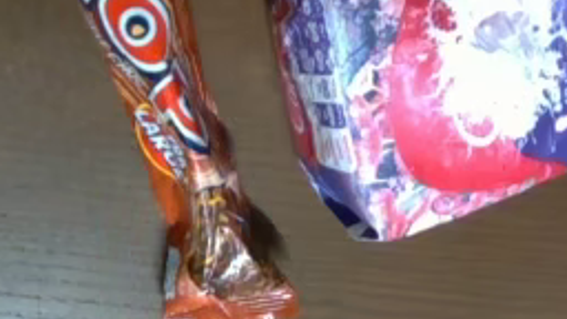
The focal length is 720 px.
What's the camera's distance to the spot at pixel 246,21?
roughly 278 millimeters
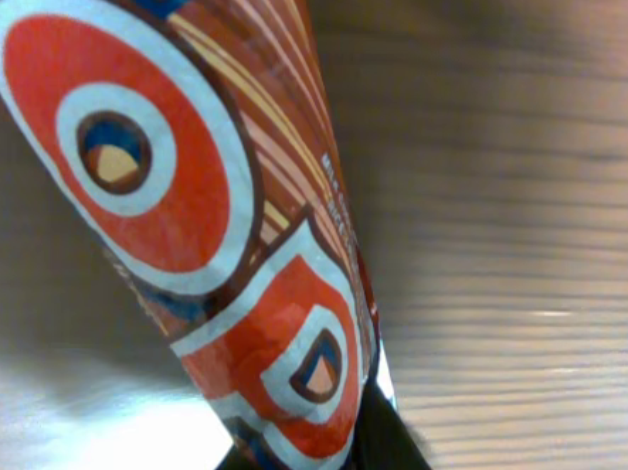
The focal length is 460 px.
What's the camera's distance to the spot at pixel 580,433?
roughly 119 millimeters
